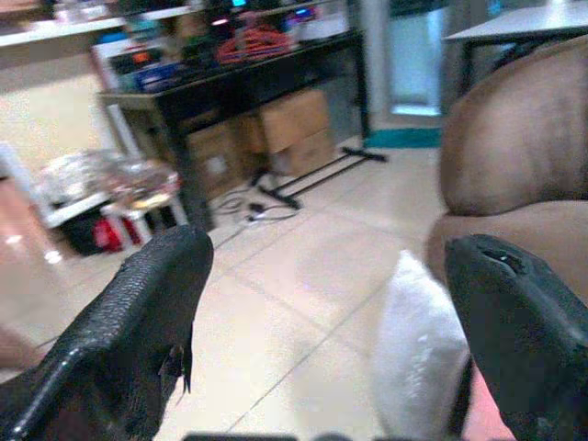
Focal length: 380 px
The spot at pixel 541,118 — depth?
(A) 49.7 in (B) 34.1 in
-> B
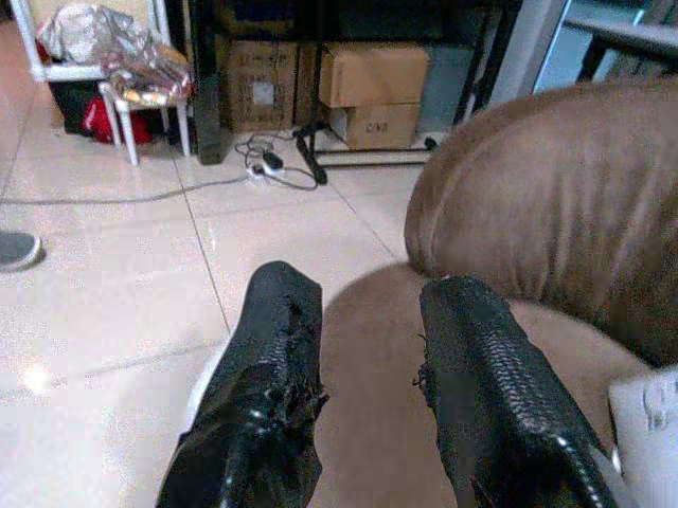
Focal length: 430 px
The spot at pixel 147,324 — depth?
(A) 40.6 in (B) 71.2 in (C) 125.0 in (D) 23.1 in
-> A
